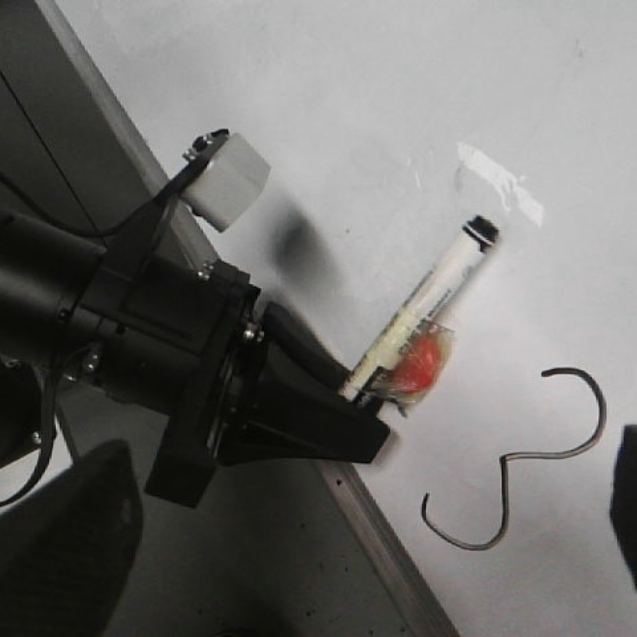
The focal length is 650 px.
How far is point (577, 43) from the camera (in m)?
0.27
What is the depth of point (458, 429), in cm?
29.0
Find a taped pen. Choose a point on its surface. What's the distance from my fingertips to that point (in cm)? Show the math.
Where the fingertips would meet: at (381, 481), depth ≈ 11.7 cm
Taped pen: at (466, 252), depth ≈ 29.0 cm
Ahead = object depth - fingertip depth = 29.0 - 11.7 = 17.3 cm
Right of the fingertips ≈ 3.9 cm
Down from the fingertips ≈ -5.5 cm
Straight-line distance = √(ahead² + right² + down²) = √(17.3² + 3.9² + (-5.5)²) = 18.6 cm
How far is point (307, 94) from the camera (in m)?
0.38
